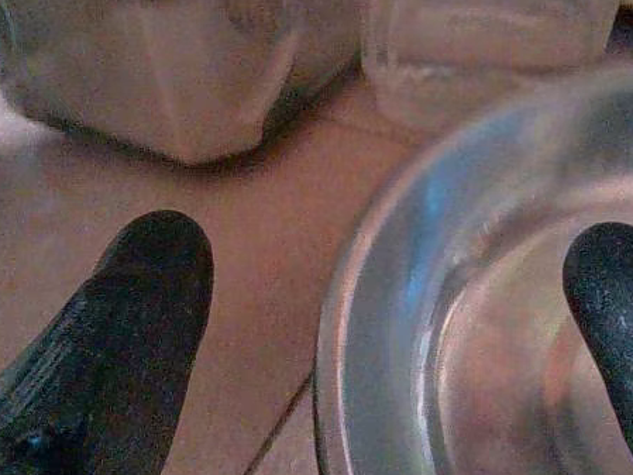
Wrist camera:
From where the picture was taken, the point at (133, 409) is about 70 millimetres away.
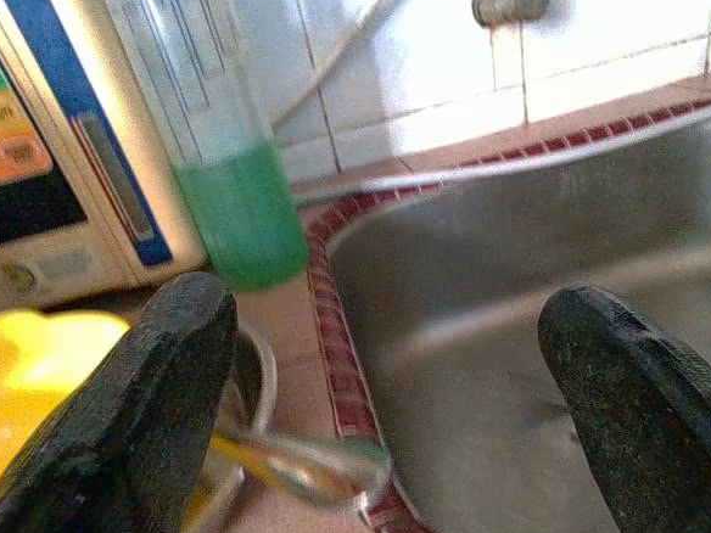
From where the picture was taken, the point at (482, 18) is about 421 millimetres away.
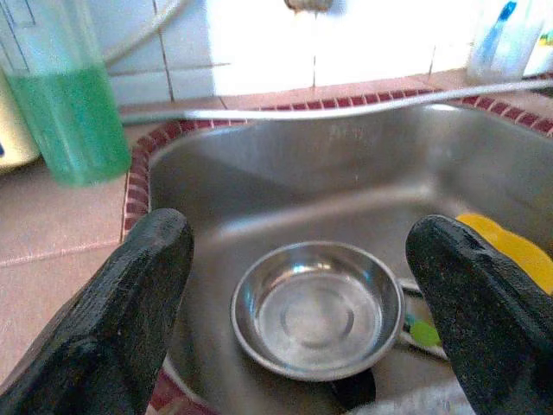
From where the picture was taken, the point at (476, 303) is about 73 millimetres away.
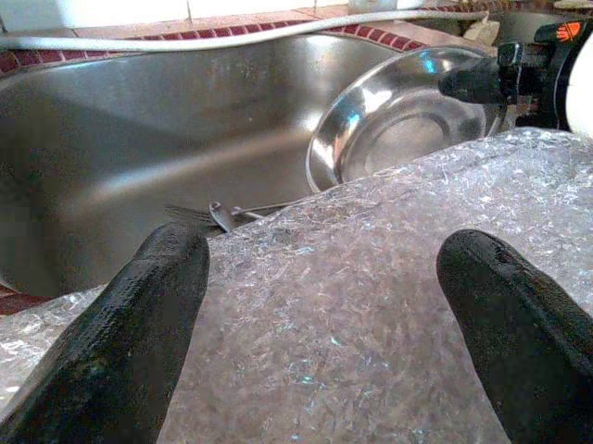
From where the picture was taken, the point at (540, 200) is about 137 millimetres away.
